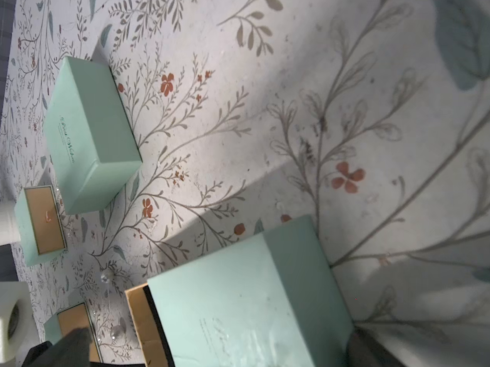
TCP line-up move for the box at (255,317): 1.2cm right, 0.9cm up.
